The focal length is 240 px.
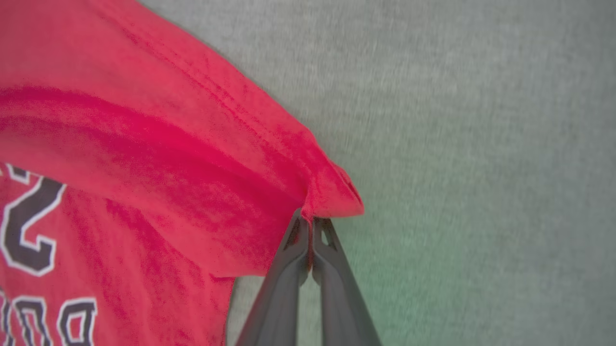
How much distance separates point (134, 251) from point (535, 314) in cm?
23.4

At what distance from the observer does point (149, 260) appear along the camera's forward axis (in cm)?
13.4

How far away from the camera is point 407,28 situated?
130mm

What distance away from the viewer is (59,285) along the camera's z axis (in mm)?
139

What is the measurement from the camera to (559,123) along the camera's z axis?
0.416ft

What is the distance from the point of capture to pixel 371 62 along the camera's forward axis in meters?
0.132

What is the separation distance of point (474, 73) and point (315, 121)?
92 millimetres

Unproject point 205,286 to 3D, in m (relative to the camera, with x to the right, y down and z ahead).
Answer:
(-0.057, 0.064, 0.133)

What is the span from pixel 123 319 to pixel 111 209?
6.6 centimetres

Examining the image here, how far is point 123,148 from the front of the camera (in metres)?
0.133

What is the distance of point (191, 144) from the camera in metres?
0.128

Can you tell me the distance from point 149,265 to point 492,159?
0.663 ft

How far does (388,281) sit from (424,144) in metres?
0.080

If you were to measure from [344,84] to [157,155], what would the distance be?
113 millimetres

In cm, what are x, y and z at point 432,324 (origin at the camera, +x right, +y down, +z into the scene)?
(7.3, 8.8, 13.5)

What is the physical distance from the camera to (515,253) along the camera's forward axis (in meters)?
0.130

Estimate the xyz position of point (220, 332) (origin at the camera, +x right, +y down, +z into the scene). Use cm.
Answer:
(-4.8, 9.1, 13.3)

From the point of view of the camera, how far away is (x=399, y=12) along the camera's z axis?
0.131 meters
